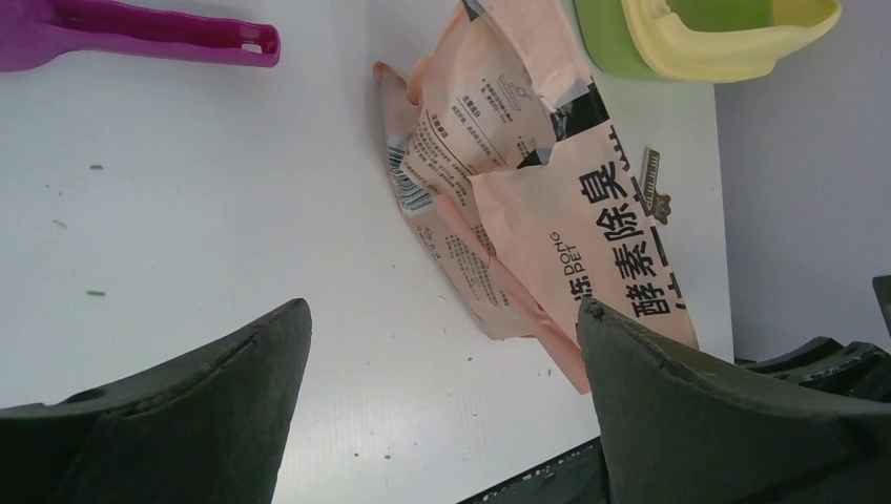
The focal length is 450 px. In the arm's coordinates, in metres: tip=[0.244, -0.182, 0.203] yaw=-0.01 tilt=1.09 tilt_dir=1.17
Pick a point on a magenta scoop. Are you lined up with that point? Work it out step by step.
Magenta scoop: at (50, 28)
Where the gripper would land if it went straight down: (278, 299)
Offset right in the picture ≈ -0.121 m
Offset up in the picture ≈ 0.138 m
Picture right, in the arm's axes = (cos(yaw), sin(yaw)) = (cos(-0.01), sin(-0.01)) = (1.000, -0.010)
Picture up, in the arm's axes = (-sin(yaw), cos(yaw)) = (0.010, 1.000)
Move = offset right × picture right + offset up × picture up = -0.121 × (1.000, -0.010) + 0.138 × (0.010, 1.000) = (-0.120, 0.139) m
New position = tip + move = (0.244, -0.182) + (-0.120, 0.139) = (0.124, -0.043) m
Distance to move = √((-0.120)² + 0.139²) = 0.184 m
Lined up (within 0.02 m)? 0.184 ≥ 0.02, so no
